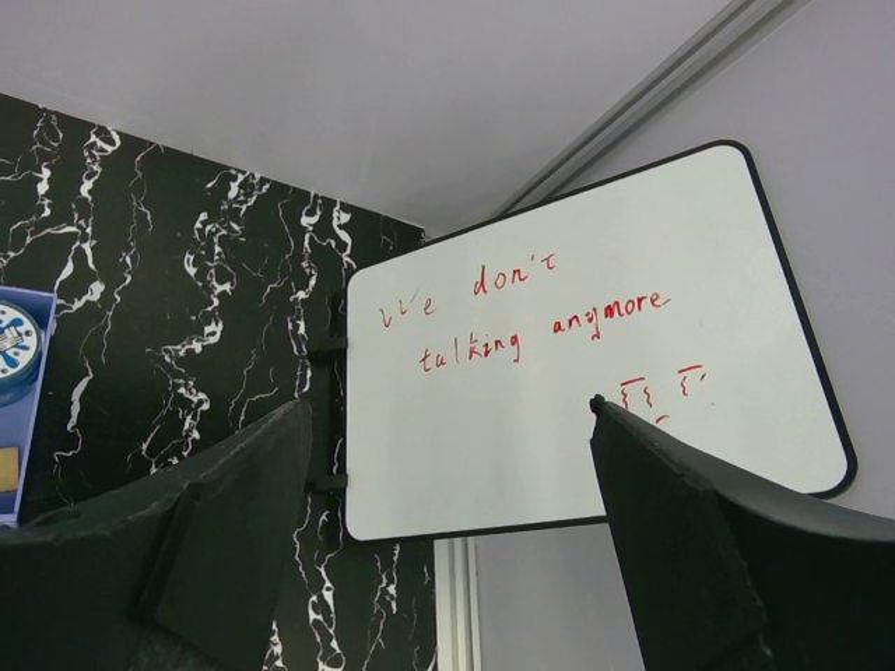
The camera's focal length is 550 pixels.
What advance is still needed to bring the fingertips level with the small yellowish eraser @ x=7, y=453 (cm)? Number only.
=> 12.0
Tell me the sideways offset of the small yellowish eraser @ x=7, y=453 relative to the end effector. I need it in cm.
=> left by 33.6
